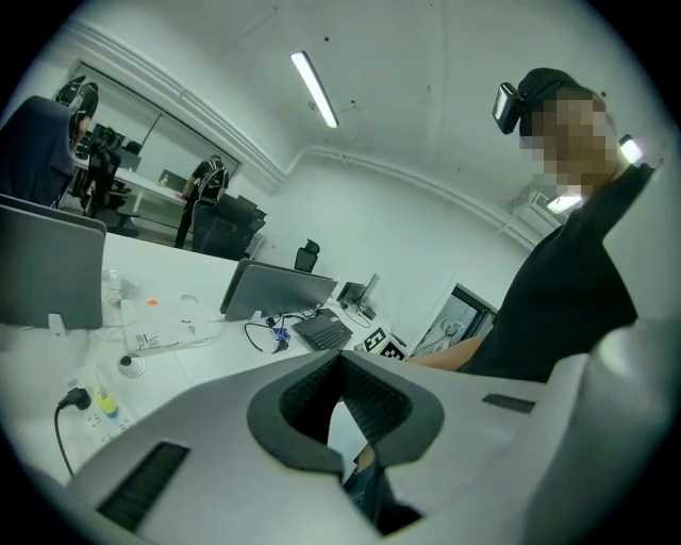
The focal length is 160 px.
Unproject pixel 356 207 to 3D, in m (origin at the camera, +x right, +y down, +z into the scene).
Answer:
(0.319, -1.198, 2.796)

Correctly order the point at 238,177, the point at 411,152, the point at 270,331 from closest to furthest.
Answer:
the point at 270,331
the point at 411,152
the point at 238,177

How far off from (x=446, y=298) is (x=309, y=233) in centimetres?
265.3

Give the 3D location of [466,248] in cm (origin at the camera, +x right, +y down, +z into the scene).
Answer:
(200.1, -38.0, 213.4)

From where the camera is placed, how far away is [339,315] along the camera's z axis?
1342 mm

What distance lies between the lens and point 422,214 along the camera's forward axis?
2406 millimetres

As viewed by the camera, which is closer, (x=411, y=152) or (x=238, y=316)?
(x=238, y=316)

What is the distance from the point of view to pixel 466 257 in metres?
2.12

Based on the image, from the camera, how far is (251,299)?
0.57 metres

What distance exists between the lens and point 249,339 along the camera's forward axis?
0.51m

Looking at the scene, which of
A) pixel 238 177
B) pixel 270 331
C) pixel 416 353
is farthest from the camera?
pixel 238 177

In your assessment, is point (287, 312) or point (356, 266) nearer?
point (287, 312)

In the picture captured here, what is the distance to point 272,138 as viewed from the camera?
254.9 centimetres

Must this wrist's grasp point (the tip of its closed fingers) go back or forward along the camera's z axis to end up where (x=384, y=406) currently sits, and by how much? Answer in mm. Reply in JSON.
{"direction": "back", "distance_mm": 47}

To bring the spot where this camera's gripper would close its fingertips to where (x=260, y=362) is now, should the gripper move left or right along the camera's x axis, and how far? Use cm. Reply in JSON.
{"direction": "left", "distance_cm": 27.0}

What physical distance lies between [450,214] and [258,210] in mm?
3469

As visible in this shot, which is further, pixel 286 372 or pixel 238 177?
pixel 238 177

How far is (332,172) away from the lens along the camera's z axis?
3040mm

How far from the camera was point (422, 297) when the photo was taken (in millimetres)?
2295

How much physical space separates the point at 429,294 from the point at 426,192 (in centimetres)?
173.8

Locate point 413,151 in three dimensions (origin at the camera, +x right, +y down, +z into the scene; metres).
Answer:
(1.272, -2.087, 2.240)

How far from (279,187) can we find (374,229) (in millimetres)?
2548

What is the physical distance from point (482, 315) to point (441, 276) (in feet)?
3.35

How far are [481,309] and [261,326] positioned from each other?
3046 mm

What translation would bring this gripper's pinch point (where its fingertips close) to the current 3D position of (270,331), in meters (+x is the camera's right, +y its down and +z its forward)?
(-0.305, 0.203, 0.533)

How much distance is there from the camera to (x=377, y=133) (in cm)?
226.3

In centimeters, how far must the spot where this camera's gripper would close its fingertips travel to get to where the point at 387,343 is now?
22.0
